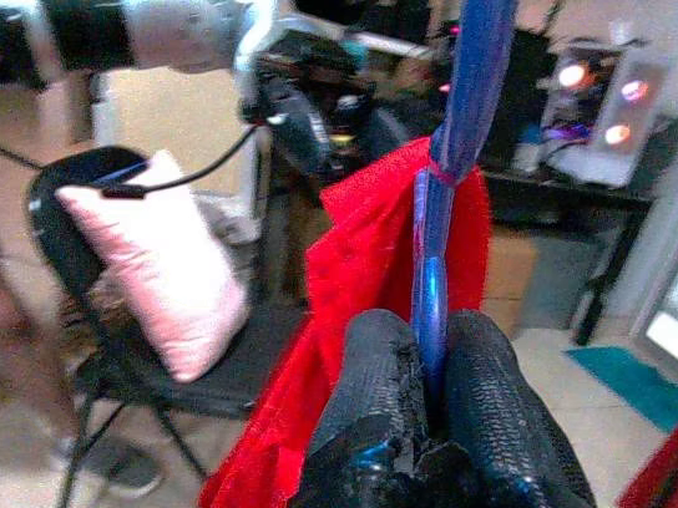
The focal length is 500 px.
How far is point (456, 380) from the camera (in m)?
0.073
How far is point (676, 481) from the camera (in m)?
0.891
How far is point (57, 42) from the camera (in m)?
0.285
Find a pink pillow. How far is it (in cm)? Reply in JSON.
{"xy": [171, 268], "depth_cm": 86.1}
